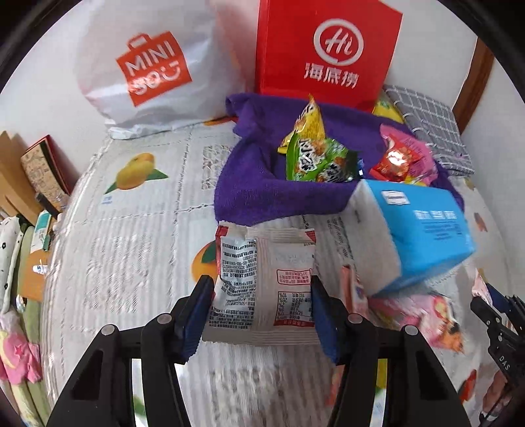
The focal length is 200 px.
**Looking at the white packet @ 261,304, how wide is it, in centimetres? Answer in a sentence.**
To fit around the white packet @ 261,304, the fingers should spread 5.0 cm.

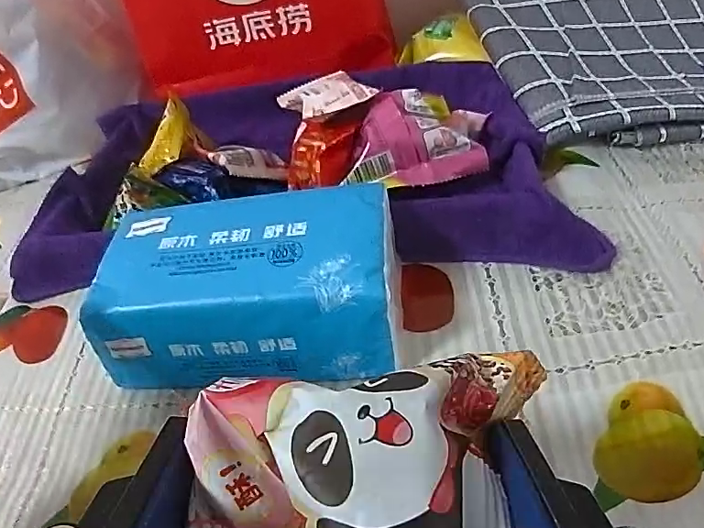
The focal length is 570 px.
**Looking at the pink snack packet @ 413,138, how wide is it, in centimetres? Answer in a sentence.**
To fit around the pink snack packet @ 413,138, the fingers should spread 7.4 cm.

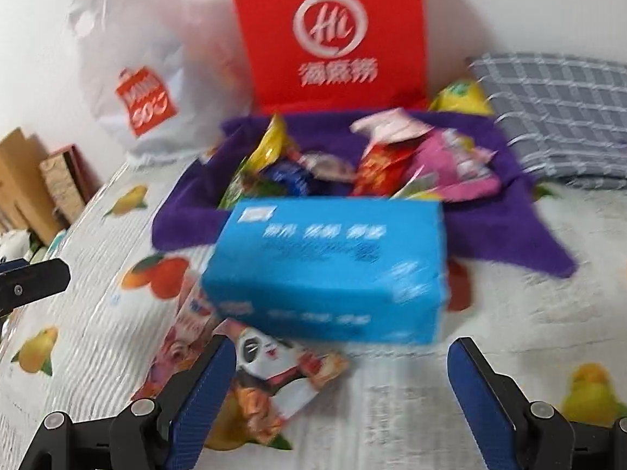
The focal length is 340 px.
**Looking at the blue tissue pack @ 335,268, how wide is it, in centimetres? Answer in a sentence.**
To fit around the blue tissue pack @ 335,268, the fingers should spread 9.8 cm.

